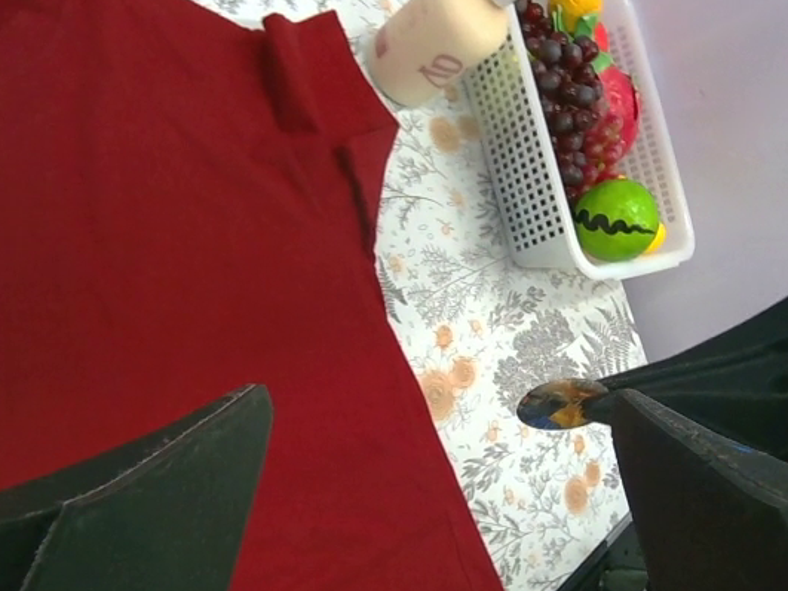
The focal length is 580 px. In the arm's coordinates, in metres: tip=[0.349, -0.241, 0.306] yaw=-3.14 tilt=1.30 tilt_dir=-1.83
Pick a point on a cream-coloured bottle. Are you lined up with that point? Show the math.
Cream-coloured bottle: at (450, 27)
Where the gripper would land if lowered vertically: (125, 467)
Error right in the image ≈ 0.152 m
Error up in the image ≈ 0.349 m
Image right, in the arm's axes = (cos(yaw), sin(yaw)) = (cos(-3.14), sin(-3.14)) = (-1.000, -0.002)
Image up, in the arm's axes = (-sin(yaw), cos(yaw)) = (0.002, -1.000)
Move = error right × image right + error up × image up = 0.152 × (-1.000, -0.002) + 0.349 × (0.002, -1.000) = (-0.151, -0.349) m
New position = tip + move = (0.349, -0.241) + (-0.151, -0.349) = (0.198, -0.590) m
Distance to move = √((-0.151)² + (-0.349)²) = 0.380 m
Lined up (within 0.02 m)? 0.380 ≥ 0.02, so no
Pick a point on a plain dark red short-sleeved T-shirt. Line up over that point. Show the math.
Plain dark red short-sleeved T-shirt: at (183, 162)
Where the gripper would land if lowered vertically: (125, 467)
Error right in the image ≈ 0.000 m
Error up in the image ≈ 0.204 m
Image right, in the arm's axes = (cos(yaw), sin(yaw)) = (cos(-3.14), sin(-3.14)) = (-1.000, -0.002)
Image up, in the arm's axes = (-sin(yaw), cos(yaw)) = (0.002, -1.000)
Move = error right × image right + error up × image up = 0.000 × (-1.000, -0.002) + 0.204 × (0.002, -1.000) = (0.000, -0.204) m
New position = tip + move = (0.349, -0.241) + (0.000, -0.204) = (0.349, -0.445) m
Distance to move = √(0.000² + (-0.204)²) = 0.204 m
Lined up before the move (within 0.02 m)? 0.204 ≥ 0.02, so no
